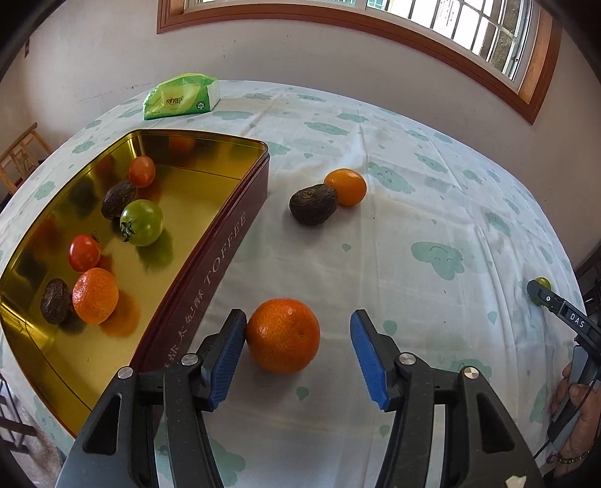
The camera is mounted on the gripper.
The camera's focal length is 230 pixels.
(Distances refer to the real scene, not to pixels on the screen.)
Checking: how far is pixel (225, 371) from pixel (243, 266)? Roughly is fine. 4 in
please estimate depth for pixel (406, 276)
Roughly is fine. 7 in
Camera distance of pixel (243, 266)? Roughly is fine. 6 in
